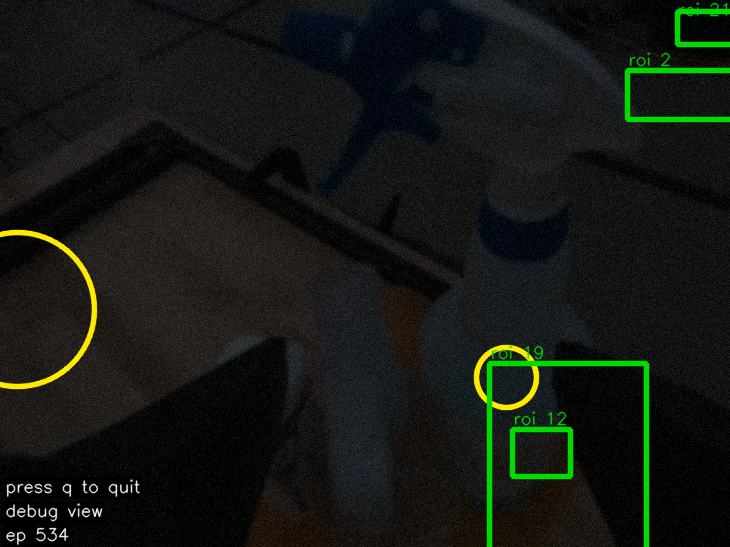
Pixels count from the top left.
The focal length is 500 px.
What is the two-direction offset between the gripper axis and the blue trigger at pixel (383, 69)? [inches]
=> Left 0.3 inches, then up 2.4 inches
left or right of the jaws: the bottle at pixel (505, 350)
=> Right
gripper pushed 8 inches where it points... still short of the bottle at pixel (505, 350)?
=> No
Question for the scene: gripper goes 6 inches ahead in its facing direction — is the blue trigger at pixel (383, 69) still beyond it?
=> No
